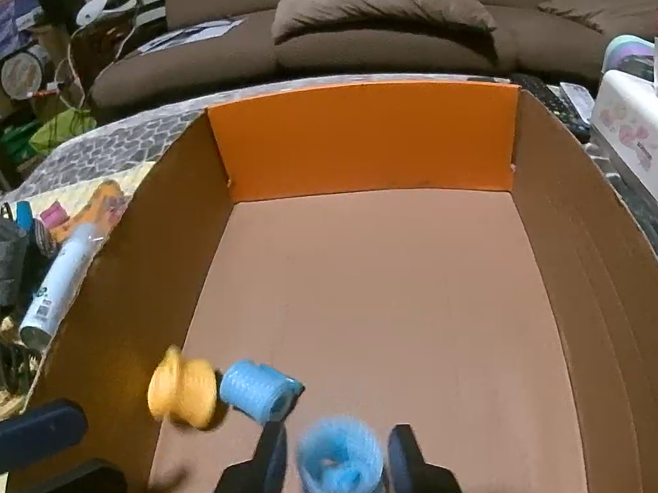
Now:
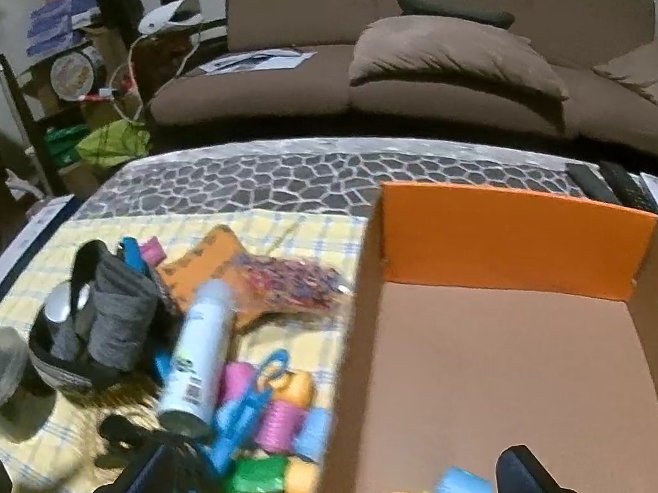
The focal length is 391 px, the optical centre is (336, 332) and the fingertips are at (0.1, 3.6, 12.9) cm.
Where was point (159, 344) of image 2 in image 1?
[33, 281]
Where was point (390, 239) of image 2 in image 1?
[227, 159]
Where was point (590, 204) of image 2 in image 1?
[441, 84]
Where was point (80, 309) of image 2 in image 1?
out of view
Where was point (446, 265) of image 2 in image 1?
[292, 175]
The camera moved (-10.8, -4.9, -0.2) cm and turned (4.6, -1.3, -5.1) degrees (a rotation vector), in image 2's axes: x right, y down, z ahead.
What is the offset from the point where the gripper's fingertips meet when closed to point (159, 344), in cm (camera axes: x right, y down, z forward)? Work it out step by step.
In image 1: (33, 281)
Lens distortion: too large to triangulate
Depth by eye: about 24.7 cm
Right of the camera: about -12.1 cm
Down from the camera: about 0.8 cm
From the fingertips = (right, down, depth) - fingertips = (-12.1, 0.8, 24.7) - (0.1, 3.6, 12.9) = (-12.2, -2.8, 11.8) cm
Would closing now pinch that exact spot? no
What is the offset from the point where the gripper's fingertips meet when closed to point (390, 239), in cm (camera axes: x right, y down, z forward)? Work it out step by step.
In image 1: (227, 159)
Lens distortion: too large to triangulate
Depth by eye: about 29.1 cm
Right of the camera: about 4.1 cm
Down from the camera: about -7.1 cm
From the fingertips = (right, down, depth) - fingertips = (4.1, -7.1, 29.1) - (0.1, 3.6, 12.9) = (4.0, -10.7, 16.2) cm
Would closing now pinch that exact spot? no
